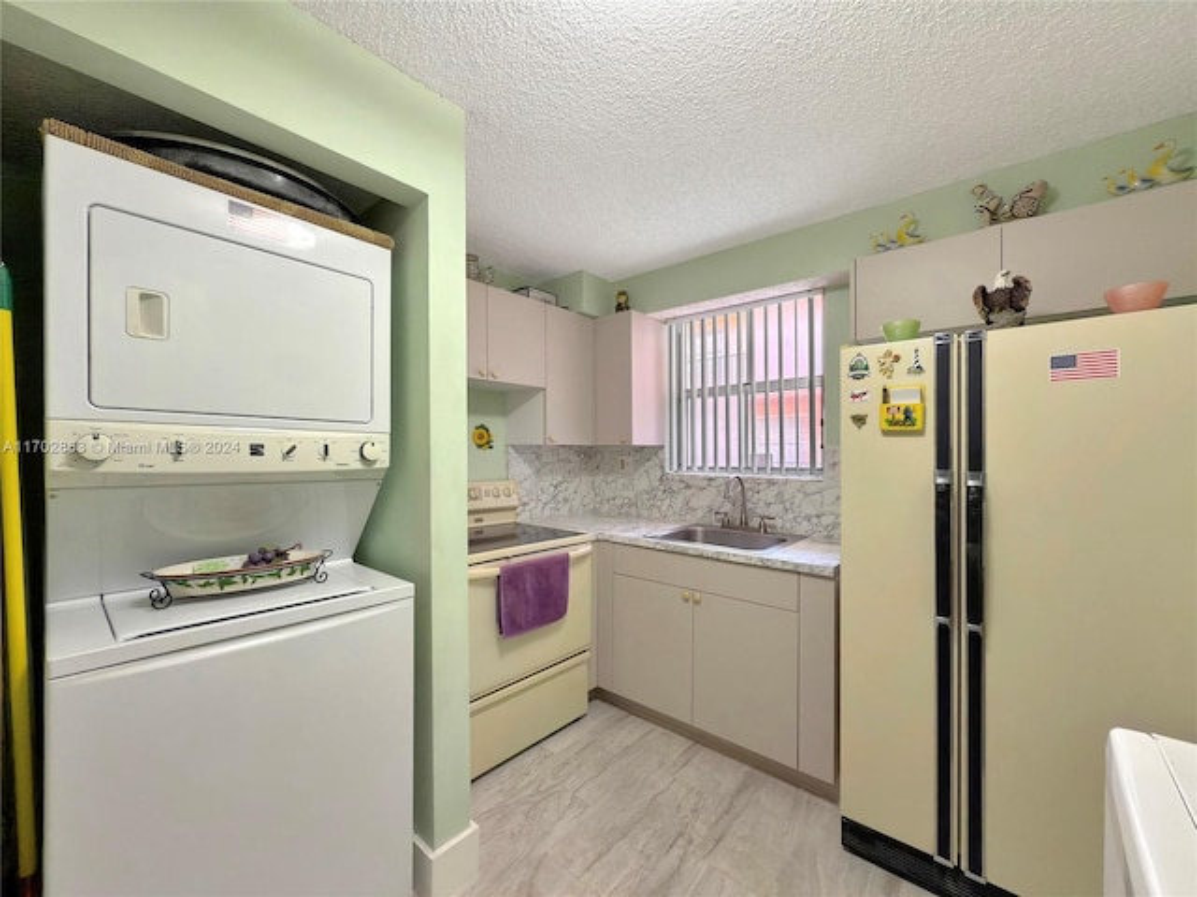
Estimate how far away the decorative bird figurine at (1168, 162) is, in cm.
157.8
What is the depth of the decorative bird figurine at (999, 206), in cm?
184.5
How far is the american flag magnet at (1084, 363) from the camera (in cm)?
127.2
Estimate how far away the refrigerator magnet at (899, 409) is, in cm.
151.6
